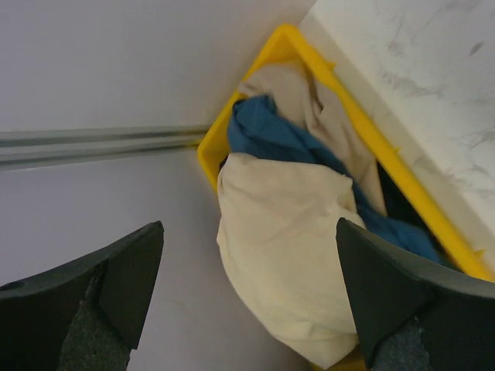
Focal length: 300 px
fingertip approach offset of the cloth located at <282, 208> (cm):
8.5
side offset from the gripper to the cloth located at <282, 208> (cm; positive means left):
-3.1
